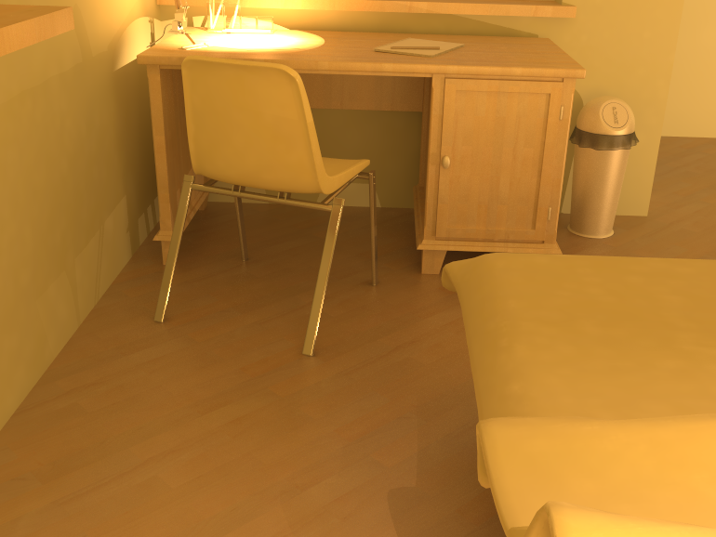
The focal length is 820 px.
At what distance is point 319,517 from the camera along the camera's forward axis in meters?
1.70

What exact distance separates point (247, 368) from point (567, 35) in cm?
186

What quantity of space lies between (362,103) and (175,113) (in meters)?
0.77

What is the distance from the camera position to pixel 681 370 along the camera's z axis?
1446 mm

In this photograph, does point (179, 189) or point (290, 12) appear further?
point (290, 12)

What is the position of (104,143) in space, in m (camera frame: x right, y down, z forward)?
(-0.80, -0.40, 2.63)

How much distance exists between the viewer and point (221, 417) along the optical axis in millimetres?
2036

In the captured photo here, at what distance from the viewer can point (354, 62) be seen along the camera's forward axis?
2.56 metres

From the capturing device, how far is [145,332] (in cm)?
243

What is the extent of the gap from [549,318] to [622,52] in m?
1.94

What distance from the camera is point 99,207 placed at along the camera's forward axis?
2.60 metres

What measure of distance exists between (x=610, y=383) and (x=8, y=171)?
1446 mm

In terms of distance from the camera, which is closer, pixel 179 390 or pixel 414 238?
pixel 179 390

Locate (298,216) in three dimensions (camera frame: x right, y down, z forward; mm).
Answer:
(-240, -210, 3360)

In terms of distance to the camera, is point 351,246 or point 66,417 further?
point 351,246

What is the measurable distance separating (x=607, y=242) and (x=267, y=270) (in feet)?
4.34

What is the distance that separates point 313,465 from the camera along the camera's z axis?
1.86 m

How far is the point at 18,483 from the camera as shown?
179 centimetres

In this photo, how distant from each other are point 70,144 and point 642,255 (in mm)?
2025

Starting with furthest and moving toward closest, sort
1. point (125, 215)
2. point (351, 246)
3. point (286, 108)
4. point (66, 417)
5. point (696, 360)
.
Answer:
point (351, 246) → point (125, 215) → point (286, 108) → point (66, 417) → point (696, 360)

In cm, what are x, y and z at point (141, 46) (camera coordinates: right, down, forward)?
(-78, -80, 299)

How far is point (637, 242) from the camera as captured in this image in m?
3.18

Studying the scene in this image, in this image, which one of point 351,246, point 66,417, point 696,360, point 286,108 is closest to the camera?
point 696,360
